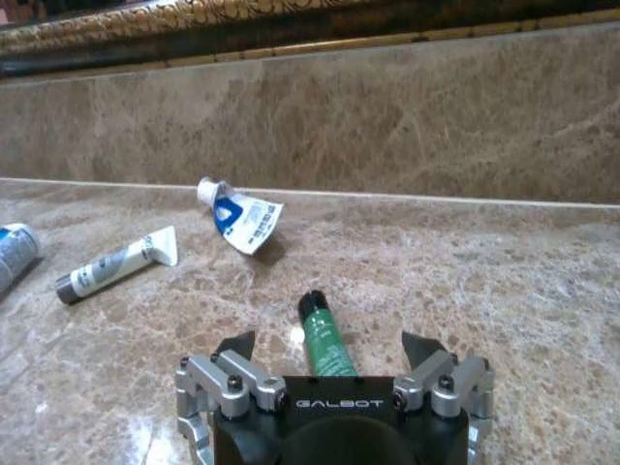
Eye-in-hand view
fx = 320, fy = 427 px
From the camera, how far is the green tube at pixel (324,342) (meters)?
0.214 m or so.
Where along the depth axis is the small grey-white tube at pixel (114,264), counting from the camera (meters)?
0.318 m.
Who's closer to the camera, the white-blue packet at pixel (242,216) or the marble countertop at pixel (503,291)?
The marble countertop is closer.
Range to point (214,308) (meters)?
It's about 0.283 m away.
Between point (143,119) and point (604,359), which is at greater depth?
Point (143,119) is farther.
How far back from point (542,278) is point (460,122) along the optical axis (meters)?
0.058 m behind.
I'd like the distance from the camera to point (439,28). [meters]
Estimated at 0.288 m.
